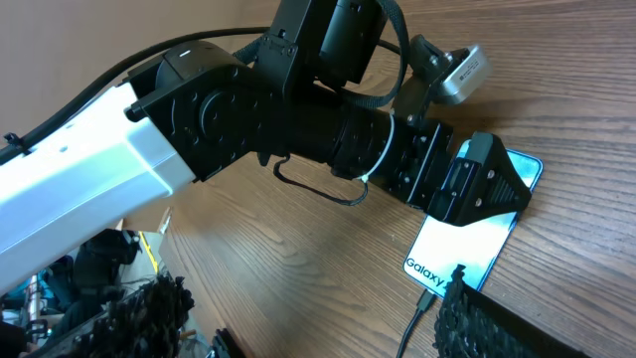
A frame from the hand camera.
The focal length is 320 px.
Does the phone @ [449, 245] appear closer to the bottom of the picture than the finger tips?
No.
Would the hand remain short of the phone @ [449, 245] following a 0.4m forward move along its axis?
no
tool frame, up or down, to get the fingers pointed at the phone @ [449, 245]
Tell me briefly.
Move down.
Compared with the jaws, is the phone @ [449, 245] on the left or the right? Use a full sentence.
From the hand's current position, the phone @ [449, 245] is to the right.
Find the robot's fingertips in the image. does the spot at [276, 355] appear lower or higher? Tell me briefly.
In the image, the spot at [276, 355] appears lower than the robot's fingertips.
